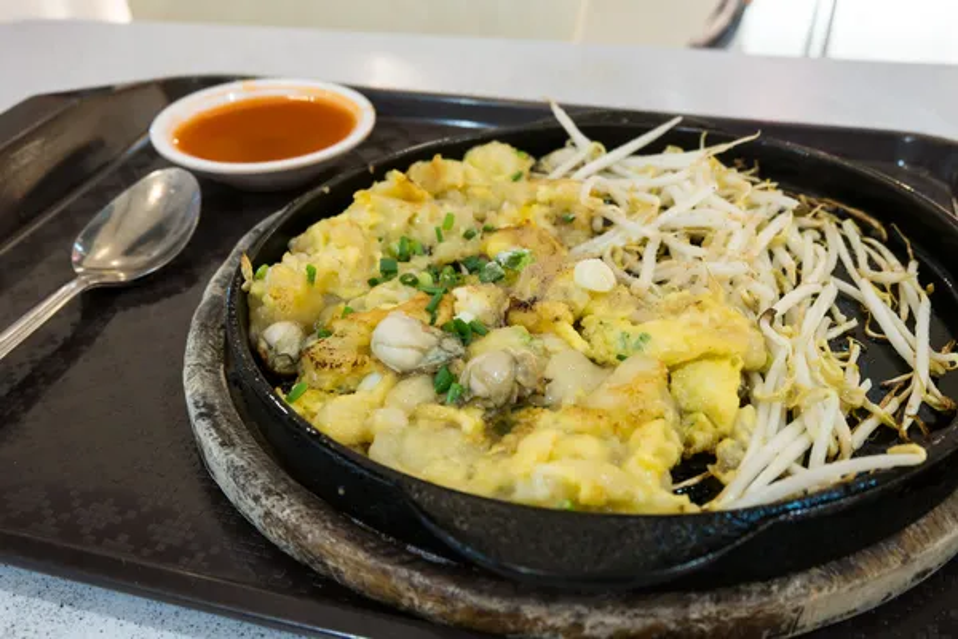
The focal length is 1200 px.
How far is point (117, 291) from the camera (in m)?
0.416
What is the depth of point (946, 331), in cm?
36.6
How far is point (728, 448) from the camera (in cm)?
32.5
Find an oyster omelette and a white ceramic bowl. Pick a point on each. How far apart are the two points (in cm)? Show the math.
Oyster omelette: pixel (583, 328), depth ≈ 35.8 cm
White ceramic bowl: pixel (261, 168), depth ≈ 44.3 cm
Offset across the image ≈ 12.6 cm
Depth offset = 44.3 − 35.8 = 8.5 cm
Distance = √(offset across the image² + depth offset²) = √(12.6² + 8.5²) = 15.2 cm
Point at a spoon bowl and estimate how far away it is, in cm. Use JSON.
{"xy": [139, 229], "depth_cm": 43.0}
